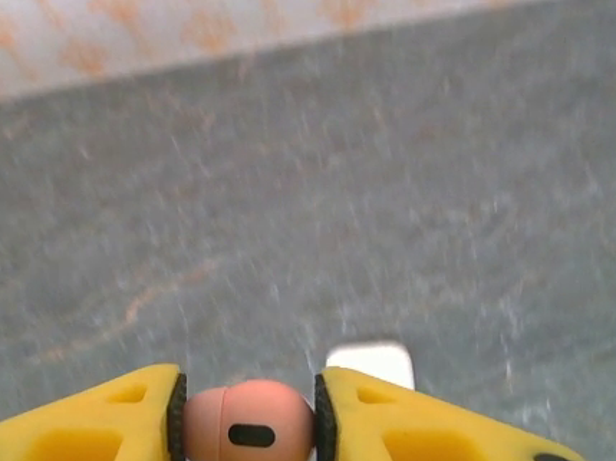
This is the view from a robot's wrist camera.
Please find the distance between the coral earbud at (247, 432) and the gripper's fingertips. The fingertips are 1.0 centimetres from the coral earbud at (247, 432).
